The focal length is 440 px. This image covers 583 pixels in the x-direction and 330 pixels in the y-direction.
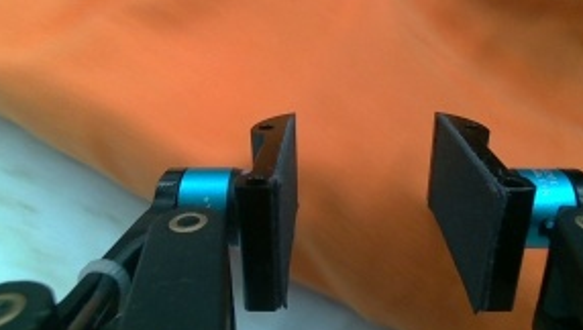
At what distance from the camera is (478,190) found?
0.272 feet

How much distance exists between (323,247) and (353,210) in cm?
1.5

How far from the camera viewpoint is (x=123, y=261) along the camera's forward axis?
0.074 m

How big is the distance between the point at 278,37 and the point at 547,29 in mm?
128

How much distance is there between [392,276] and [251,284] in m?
0.051

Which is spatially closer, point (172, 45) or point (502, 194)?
point (502, 194)

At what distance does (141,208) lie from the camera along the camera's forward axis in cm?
15.3

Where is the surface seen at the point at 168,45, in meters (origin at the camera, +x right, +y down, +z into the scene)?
(-0.051, -0.050, 0.185)

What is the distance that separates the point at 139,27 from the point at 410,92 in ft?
0.382

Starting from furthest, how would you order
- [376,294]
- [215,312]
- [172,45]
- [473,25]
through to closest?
[473,25] → [172,45] → [376,294] → [215,312]

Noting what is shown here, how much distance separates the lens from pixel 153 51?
0.594 ft

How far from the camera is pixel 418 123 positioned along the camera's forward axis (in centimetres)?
17.0

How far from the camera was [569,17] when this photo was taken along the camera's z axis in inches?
7.85

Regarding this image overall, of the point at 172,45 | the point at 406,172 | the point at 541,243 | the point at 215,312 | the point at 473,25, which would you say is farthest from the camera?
the point at 473,25

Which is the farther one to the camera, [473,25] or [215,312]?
[473,25]

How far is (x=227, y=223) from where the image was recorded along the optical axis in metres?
0.076

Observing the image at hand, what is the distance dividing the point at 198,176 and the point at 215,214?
14 millimetres

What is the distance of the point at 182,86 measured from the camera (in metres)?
0.173

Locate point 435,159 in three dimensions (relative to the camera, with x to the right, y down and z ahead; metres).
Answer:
(0.038, -0.001, 0.115)

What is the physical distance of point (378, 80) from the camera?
183mm

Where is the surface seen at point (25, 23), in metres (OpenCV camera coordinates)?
(-0.104, -0.056, 0.177)

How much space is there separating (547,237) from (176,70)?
0.479 feet

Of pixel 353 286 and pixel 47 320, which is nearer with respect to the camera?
pixel 47 320
